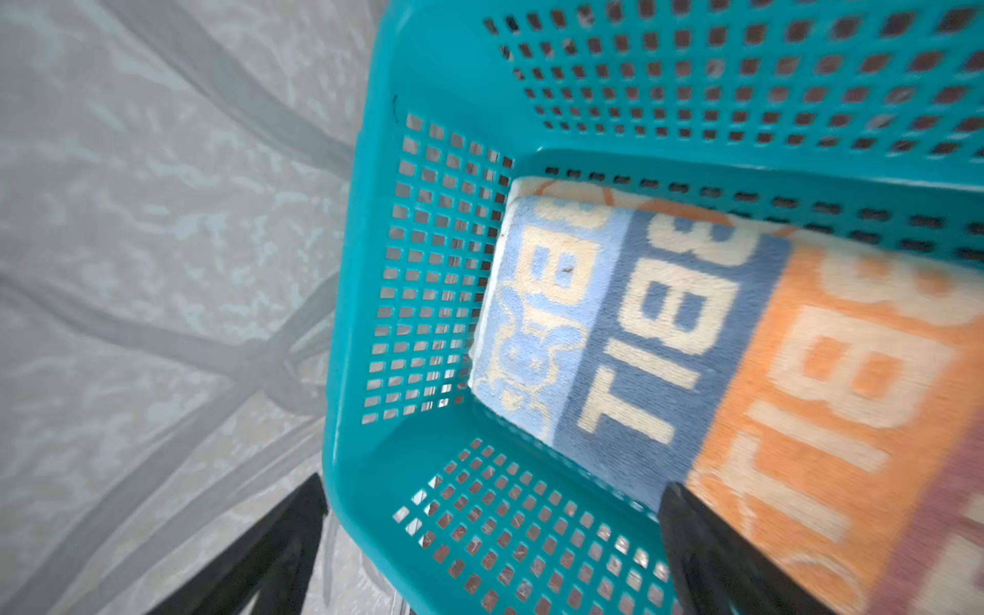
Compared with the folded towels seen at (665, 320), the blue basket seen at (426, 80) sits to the left in the photo.
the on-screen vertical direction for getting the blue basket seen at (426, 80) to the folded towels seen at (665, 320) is down
